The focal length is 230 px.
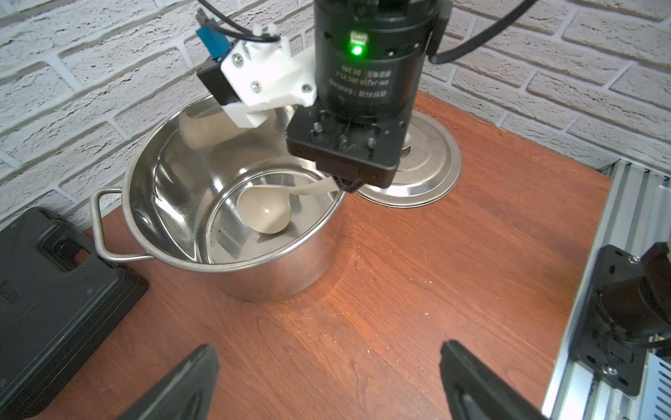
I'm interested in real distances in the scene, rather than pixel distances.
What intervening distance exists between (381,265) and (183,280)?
12.45 inches

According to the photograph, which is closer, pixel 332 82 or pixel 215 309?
pixel 332 82

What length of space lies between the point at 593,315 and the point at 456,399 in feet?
1.34

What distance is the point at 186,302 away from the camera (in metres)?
0.36

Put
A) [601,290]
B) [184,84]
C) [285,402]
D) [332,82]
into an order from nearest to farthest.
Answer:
[332,82] → [285,402] → [601,290] → [184,84]

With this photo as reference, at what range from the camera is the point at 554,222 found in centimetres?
40.8

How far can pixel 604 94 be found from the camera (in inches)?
17.86

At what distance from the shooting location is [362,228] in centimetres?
41.1

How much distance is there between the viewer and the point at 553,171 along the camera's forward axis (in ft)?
1.49

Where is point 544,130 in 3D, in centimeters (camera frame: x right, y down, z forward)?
(48.4, -18.1, 53.0)

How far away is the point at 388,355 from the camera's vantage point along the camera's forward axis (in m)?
0.32

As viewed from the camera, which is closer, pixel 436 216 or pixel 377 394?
pixel 377 394

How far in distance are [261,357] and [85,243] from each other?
323 millimetres

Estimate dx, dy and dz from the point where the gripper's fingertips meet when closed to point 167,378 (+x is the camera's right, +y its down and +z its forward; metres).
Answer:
(-0.051, -0.003, -0.022)

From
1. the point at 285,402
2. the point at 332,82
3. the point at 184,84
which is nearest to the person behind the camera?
the point at 332,82

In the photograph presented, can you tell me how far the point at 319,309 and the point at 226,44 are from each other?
1.016ft

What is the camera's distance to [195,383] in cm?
7.8

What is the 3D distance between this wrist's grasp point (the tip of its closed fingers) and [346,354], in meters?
0.26

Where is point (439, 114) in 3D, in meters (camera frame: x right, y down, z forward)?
(0.248, -0.214, 0.532)

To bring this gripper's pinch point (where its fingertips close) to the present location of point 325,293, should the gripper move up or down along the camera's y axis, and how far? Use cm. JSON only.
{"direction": "down", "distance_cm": 6.1}

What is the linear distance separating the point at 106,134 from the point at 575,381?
0.79 m

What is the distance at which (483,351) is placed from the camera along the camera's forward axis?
1.054 ft

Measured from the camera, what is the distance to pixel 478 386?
70 mm

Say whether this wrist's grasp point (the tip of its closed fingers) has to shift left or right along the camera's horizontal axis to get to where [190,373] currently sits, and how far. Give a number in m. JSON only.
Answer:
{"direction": "left", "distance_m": 0.046}

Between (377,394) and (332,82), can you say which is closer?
(332,82)

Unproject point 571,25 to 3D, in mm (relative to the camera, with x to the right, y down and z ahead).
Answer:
(442, -327, 431)

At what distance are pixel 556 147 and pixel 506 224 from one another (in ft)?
0.96
